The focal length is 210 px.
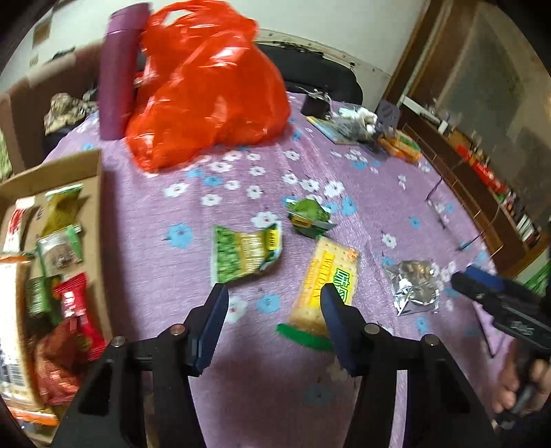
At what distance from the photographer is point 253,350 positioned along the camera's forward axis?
0.139 metres

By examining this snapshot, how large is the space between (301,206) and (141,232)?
158 mm

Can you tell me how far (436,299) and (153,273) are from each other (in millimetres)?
315

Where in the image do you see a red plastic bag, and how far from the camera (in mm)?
[207,86], 192 mm

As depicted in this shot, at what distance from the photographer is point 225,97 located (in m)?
0.214

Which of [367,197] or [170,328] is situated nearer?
[170,328]

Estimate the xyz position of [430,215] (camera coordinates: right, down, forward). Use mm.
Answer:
(295, -31, 322)

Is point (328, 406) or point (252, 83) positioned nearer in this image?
point (328, 406)

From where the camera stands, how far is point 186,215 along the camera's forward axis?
7.67 inches

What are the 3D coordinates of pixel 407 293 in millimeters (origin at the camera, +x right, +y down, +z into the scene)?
(147, 68, 194)

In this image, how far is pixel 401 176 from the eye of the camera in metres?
0.378

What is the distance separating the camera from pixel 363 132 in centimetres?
40.3

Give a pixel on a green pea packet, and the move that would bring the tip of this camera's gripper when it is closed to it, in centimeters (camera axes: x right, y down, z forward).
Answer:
(245,253), offset (-2.3, -1.8, 3.1)

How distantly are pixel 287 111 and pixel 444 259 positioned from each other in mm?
351

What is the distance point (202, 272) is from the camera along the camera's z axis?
0.166m

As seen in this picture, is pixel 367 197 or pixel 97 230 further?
pixel 367 197

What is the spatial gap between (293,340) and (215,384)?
69 mm

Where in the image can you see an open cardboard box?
[69,169]

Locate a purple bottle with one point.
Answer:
[117, 69]

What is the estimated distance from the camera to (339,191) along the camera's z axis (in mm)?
251

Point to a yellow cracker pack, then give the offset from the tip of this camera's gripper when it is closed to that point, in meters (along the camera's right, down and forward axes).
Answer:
[327,276], offset (0.045, 0.002, 0.041)

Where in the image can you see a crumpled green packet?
(308, 217)

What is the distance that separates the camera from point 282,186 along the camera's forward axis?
10.01 inches
